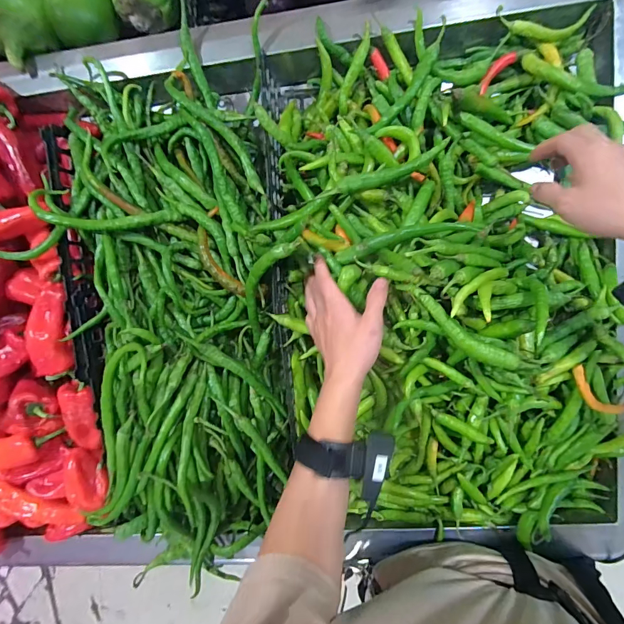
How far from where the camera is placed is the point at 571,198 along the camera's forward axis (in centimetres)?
32.2

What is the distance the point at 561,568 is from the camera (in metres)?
0.463

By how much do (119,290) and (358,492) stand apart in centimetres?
41.2

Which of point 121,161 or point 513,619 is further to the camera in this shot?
point 121,161

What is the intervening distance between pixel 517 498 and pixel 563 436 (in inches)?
4.94

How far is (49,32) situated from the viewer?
22.37 inches

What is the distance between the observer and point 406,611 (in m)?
0.348

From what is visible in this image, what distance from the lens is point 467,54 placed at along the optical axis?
1.647ft

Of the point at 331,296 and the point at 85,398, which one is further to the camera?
the point at 85,398

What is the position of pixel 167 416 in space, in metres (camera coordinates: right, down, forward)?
(-0.199, 0.148, 0.527)

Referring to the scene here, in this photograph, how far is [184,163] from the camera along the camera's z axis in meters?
0.565

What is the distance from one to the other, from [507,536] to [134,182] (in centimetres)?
75.0

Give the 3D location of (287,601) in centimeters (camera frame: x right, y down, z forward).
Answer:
(-1.9, 24.6, 30.7)

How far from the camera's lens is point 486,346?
0.364 m

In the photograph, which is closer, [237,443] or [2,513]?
[237,443]

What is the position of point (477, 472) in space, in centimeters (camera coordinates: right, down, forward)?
(24.8, 23.8, 51.9)

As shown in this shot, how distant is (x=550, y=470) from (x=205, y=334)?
0.539 m

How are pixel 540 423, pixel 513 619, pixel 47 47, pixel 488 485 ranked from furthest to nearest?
pixel 47 47 > pixel 488 485 > pixel 540 423 > pixel 513 619

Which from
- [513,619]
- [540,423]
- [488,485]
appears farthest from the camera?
[488,485]

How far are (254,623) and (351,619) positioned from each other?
96 mm

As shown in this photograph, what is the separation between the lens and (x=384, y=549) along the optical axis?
1.891 feet

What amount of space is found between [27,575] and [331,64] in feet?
6.667

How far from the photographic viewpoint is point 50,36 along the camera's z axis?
0.575 meters
